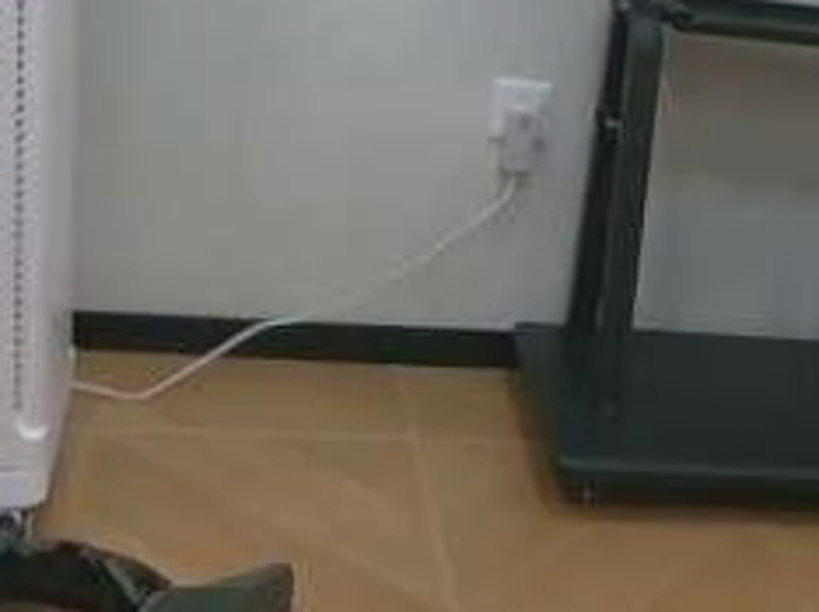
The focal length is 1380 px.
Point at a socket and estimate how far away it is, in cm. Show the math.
Position in the image: (523, 99)
Edges: (510, 176), (523, 79)
Size in pixels = √((523 − 510)² + (176 − 79)²) = 98 px
Real size ≈ 13.5 cm
Depth = focal length × real size / size in pixels = 1380 × 13.5 / 98 = 190.1 cm
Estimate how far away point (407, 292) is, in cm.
199.0
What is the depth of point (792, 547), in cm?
167.4
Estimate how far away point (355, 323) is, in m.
1.99
